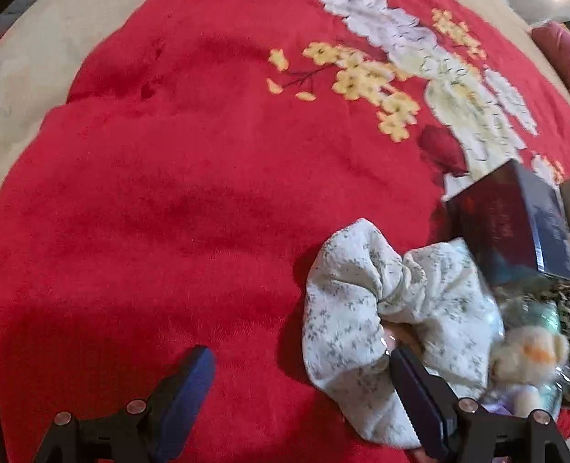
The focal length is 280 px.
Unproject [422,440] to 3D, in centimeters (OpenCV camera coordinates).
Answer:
(4.4, 6.6, 6.3)

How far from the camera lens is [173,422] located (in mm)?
66

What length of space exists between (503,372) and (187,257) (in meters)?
0.179

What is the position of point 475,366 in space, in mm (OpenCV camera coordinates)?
(92, 63, 101)

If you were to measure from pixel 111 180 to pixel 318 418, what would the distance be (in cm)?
15.5

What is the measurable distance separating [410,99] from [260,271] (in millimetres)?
178

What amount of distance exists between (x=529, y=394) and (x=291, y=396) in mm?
132

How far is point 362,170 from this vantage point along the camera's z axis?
0.156 meters

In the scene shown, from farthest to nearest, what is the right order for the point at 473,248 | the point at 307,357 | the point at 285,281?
the point at 473,248, the point at 285,281, the point at 307,357

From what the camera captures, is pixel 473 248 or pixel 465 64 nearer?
pixel 473 248

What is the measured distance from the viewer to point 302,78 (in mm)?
168

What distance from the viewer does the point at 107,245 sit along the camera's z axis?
4.48 inches

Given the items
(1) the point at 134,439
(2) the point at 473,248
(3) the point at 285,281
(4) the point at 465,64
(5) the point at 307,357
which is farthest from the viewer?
(4) the point at 465,64

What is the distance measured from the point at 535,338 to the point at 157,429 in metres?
0.187

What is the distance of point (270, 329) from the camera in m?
0.122

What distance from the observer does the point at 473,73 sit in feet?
0.819

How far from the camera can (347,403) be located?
11.0 centimetres

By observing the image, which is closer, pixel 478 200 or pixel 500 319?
pixel 500 319

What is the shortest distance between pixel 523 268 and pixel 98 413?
0.766 feet

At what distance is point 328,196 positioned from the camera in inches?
5.73

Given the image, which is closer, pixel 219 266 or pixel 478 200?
pixel 219 266

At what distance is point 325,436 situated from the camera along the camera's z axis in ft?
0.355

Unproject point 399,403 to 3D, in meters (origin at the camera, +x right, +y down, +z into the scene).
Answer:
(0.051, 0.075, 0.100)
